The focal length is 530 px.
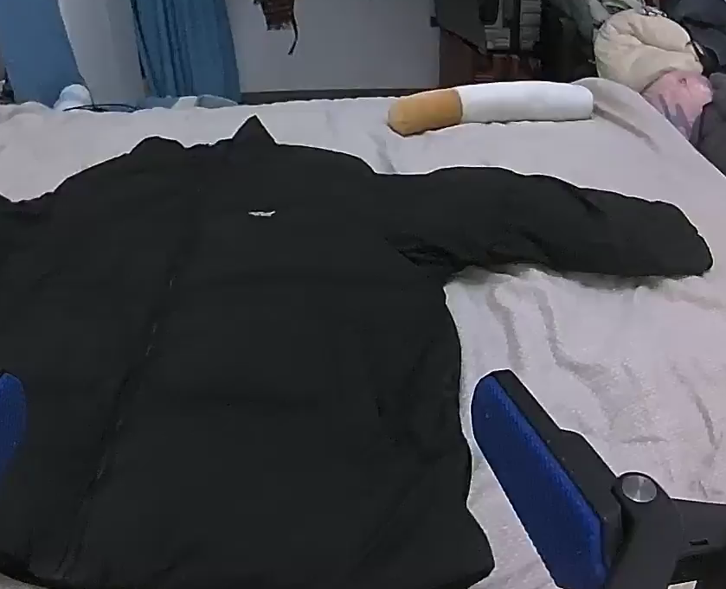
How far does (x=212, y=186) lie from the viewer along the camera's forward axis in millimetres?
718

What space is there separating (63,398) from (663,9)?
212.8cm

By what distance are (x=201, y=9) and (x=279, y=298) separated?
2024 mm

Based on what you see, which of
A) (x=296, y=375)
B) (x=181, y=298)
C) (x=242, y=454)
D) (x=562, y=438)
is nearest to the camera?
(x=562, y=438)

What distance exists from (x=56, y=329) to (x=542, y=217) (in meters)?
0.562

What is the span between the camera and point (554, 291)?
594 millimetres

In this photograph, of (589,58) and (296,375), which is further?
(589,58)

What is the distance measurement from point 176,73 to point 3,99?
1.012 meters

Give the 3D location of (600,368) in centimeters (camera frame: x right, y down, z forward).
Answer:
(25.3, 8.3, 52.2)

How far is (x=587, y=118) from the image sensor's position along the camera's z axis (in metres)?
1.006

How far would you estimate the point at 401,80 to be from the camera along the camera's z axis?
2529 millimetres

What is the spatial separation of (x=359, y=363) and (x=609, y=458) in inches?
10.21

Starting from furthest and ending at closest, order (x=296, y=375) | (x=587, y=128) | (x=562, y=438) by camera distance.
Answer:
(x=587, y=128), (x=296, y=375), (x=562, y=438)

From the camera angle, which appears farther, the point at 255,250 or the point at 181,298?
the point at 255,250

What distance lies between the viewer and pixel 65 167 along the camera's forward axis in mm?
839

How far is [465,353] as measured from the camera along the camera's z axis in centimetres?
53.7

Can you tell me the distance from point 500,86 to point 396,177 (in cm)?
40.2

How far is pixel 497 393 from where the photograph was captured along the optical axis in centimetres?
11.0

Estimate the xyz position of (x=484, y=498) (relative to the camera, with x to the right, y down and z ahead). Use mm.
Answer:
(107, 171, 419)

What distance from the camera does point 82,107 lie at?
1200 mm

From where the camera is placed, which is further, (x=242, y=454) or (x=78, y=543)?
(x=242, y=454)

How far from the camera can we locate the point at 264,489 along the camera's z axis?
1.174 feet

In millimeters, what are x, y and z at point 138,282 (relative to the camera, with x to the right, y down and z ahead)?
(-250, -10, 562)
